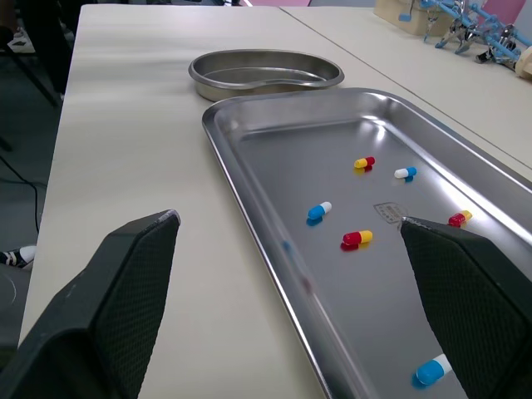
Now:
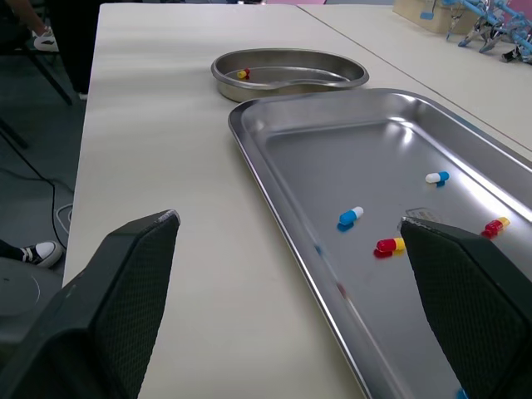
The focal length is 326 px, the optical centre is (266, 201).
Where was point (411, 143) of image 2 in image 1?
[383, 140]
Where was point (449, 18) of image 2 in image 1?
[426, 20]
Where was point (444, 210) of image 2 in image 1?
[411, 205]
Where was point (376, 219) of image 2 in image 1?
[345, 214]
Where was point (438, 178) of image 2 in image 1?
[406, 173]
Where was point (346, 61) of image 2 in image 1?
[322, 62]
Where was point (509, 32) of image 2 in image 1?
[482, 33]
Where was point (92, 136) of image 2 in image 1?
[67, 136]
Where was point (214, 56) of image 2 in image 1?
[193, 57]
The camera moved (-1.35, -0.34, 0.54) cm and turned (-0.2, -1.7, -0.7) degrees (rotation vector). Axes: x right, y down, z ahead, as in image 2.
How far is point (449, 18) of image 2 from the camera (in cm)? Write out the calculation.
Same point in image 1: (426, 20)
Lens distortion: small
Without the rotation = (426, 20) rotated by (0.2, 1.7, 0.7) degrees = (441, 18)
Shift in x = 441 - 449 = -8 px, too small to triangulate
Depth by eye ≈ 59.2 cm
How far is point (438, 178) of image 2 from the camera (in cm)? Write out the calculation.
Same point in image 1: (406, 173)
Lens distortion: small
Without the rotation = (406, 173) rotated by (0.2, 1.7, 0.7) degrees = (418, 173)
Shift in x = 418 - 438 = -20 px
Pixels from centre = 418 - 266 = 152 px
Depth = (focal length · move right - pixels from centre · move ahead) / shift = (326 · (-1.35) - 152 · 0.54) / (-20) = (-440.1 - 82.08) / (-20) = -522.18 / (-20) = 26.1 cm
